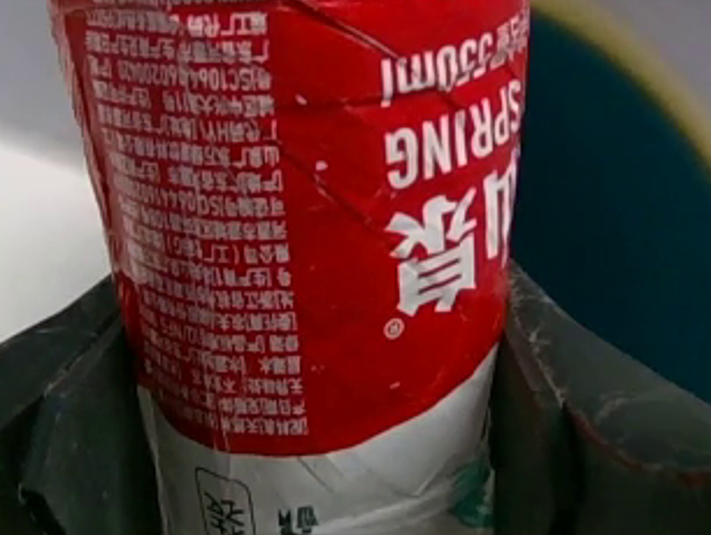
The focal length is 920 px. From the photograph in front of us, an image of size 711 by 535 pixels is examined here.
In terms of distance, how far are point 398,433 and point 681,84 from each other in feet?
1.472

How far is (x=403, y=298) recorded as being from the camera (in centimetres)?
9.4

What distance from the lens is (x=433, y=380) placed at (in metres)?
0.100

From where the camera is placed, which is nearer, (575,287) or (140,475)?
(140,475)

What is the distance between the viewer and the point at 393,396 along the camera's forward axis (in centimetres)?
9.8

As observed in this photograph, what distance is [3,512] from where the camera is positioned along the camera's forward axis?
73 millimetres

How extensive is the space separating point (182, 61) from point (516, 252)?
1.502ft

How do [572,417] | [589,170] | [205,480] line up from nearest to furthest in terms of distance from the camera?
[572,417], [205,480], [589,170]

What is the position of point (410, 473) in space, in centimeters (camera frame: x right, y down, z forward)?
(0.6, 2.3, 10.4)

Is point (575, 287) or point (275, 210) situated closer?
point (275, 210)

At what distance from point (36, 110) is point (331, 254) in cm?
50.6

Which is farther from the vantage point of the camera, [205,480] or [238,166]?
[205,480]

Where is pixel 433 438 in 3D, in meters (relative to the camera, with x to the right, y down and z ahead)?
(0.009, 0.019, 0.104)

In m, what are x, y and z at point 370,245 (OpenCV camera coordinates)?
(0.001, -0.002, 0.089)

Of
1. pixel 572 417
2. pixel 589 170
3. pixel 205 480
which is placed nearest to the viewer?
pixel 572 417

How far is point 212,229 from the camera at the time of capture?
88 mm

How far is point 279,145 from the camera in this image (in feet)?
0.272

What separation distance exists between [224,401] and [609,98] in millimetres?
392

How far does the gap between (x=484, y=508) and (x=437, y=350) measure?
28 mm

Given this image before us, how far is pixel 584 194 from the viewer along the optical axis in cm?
48.7

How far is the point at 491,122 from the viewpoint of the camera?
9.2cm

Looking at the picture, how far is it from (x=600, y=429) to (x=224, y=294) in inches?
1.49

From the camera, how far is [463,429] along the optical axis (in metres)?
0.108
